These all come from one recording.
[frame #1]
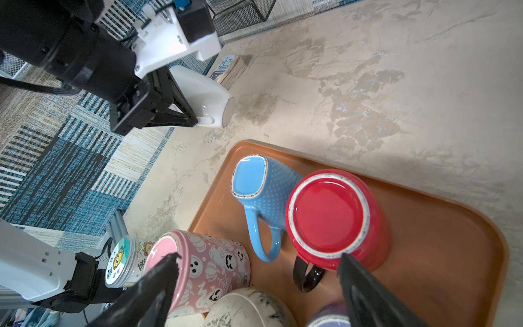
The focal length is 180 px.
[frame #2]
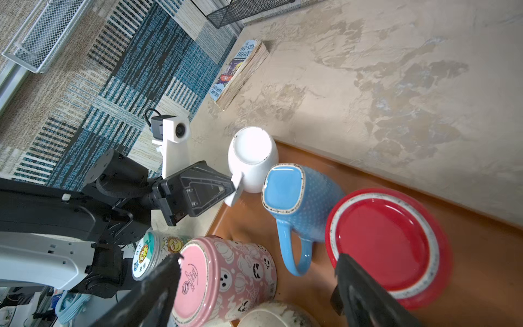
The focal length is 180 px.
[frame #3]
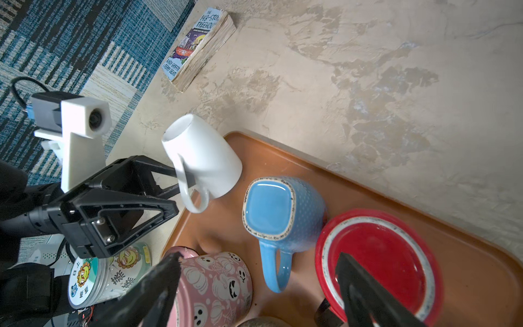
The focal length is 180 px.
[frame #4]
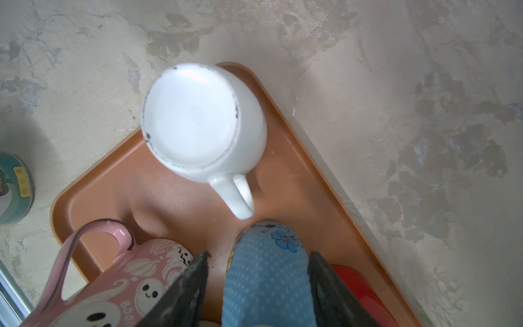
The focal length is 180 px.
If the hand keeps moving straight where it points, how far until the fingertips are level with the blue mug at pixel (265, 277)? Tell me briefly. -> About 1.6 cm, forward only.
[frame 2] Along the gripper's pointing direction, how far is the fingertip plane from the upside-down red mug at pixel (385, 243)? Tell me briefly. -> Something like 3.5 cm.
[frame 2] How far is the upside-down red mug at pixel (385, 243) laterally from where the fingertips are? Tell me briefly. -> Looks like 9.7 cm to the right.
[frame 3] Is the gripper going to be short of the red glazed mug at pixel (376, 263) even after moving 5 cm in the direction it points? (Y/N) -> N
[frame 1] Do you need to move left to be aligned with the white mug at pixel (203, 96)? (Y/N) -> Y
